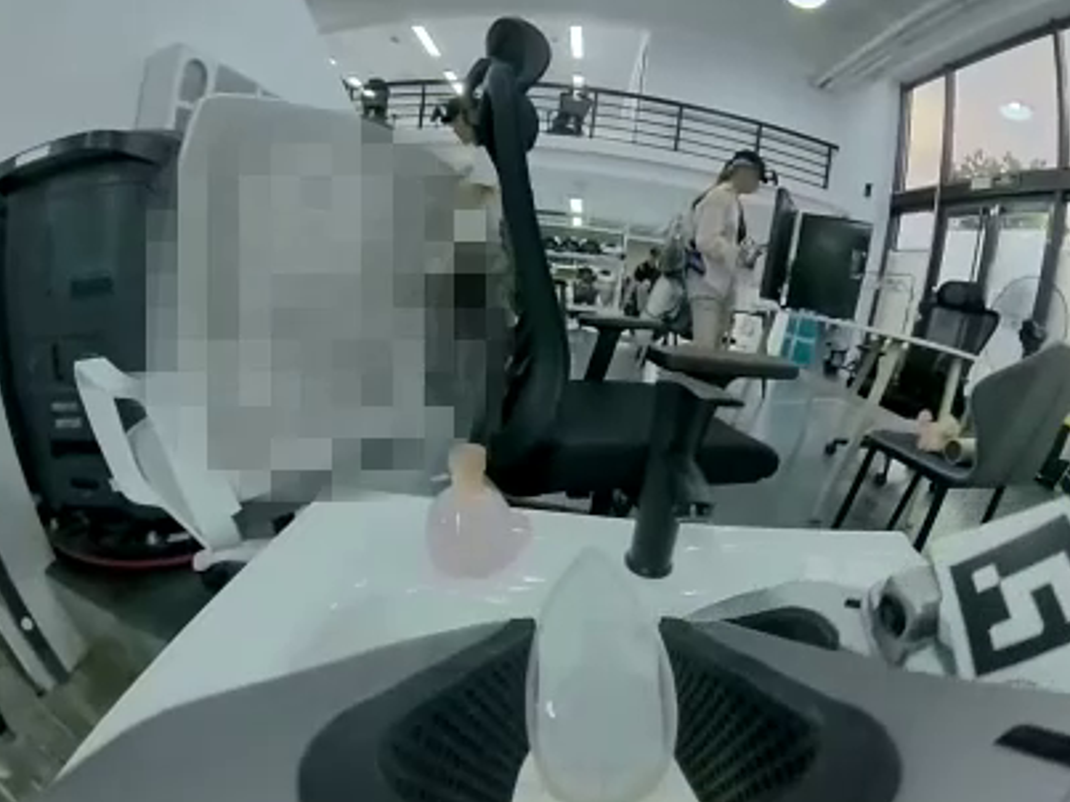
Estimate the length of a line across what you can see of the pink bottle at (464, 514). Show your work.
Physical size ≈ 7.1 cm
Opposite edges: (428, 535), (500, 495)
Apparent size = √((500 - 428)² + (535 - 495)²) = 82 px
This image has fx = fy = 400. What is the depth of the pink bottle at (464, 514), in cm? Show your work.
Depth = focal length · physical size / apparent size = 400 · 7.1 / 82 = 34.6 cm
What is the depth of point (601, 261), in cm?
529.8
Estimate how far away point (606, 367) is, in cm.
114.0
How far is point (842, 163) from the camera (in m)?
4.678
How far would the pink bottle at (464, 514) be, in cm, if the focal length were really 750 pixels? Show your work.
Depth = focal length · physical size / apparent size = 750 · 7.1 / 82 = 64.9 cm
